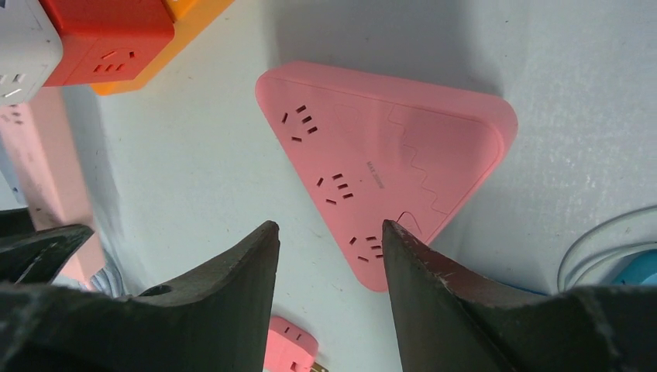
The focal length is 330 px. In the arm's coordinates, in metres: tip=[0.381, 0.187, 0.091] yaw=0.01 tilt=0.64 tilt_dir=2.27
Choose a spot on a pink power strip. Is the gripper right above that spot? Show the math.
Pink power strip: pixel (35, 131)
Where the gripper would land: (362, 192)
Offset right in the image ≈ -0.242 m
Offset up in the image ≈ 0.017 m
Image right, in the arm's axes = (cos(yaw), sin(yaw)) = (cos(0.01), sin(0.01)) = (1.000, 0.010)
Image up, in the arm's axes = (-sin(yaw), cos(yaw)) = (-0.010, 1.000)
Move = offset right × image right + offset up × image up = -0.242 × (1.000, 0.010) + 0.017 × (-0.010, 1.000) = (-0.242, 0.015) m
New position = tip + move = (0.381, 0.187) + (-0.242, 0.015) = (0.139, 0.202) m
Length of the move = √((-0.242)² + 0.015²) = 0.242 m
Lined up (within 0.02 m)? 0.242 ≥ 0.02, so no
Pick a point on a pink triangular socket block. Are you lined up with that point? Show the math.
Pink triangular socket block: pixel (395, 143)
Where the gripper would land: (362, 192)
Offset right in the image ≈ 0.018 m
Offset up in the image ≈ 0.031 m
Image right, in the arm's axes = (cos(yaw), sin(yaw)) = (cos(0.01), sin(0.01)) = (1.000, 0.010)
Image up, in the arm's axes = (-sin(yaw), cos(yaw)) = (-0.010, 1.000)
Move = offset right × image right + offset up × image up = 0.018 × (1.000, 0.010) + 0.031 × (-0.010, 1.000) = (0.018, 0.031) m
New position = tip + move = (0.381, 0.187) + (0.018, 0.031) = (0.399, 0.218) m
Length of the move = √(0.018² + 0.031²) = 0.036 m
Lined up (within 0.02 m)? 0.036 ≥ 0.02, so no
